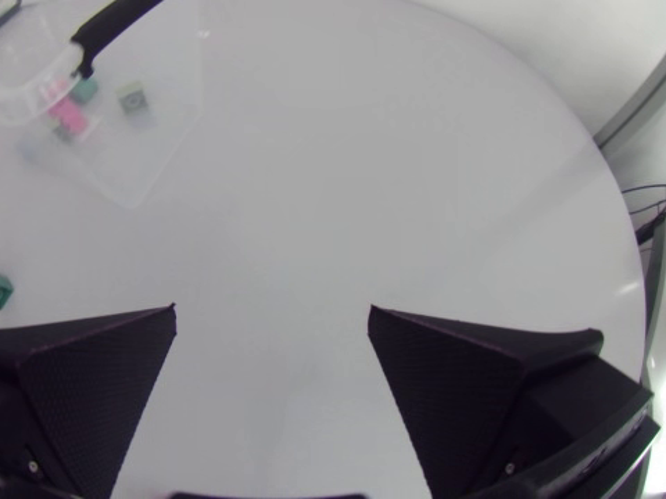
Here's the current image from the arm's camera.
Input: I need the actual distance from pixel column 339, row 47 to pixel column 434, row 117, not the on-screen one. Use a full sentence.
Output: The estimated distance from pixel column 434, row 117 to pixel column 339, row 47 is 16.2 centimetres.
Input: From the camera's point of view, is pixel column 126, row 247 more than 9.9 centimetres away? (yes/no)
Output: yes
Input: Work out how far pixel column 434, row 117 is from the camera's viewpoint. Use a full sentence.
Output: The scene depth at pixel column 434, row 117 is 35.1 centimetres.
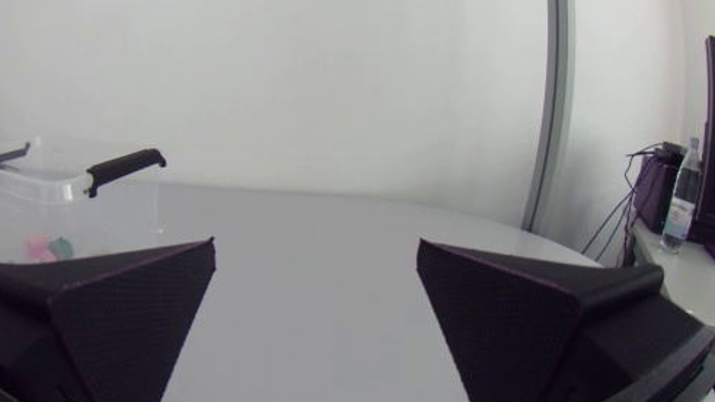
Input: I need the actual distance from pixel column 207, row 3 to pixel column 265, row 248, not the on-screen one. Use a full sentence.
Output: The estimated distance from pixel column 265, row 248 to pixel column 207, row 3 is 58.0 centimetres.
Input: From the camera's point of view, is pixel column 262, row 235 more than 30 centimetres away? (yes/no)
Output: yes
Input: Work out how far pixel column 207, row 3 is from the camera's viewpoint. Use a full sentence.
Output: The scene depth at pixel column 207, row 3 is 61.4 centimetres.
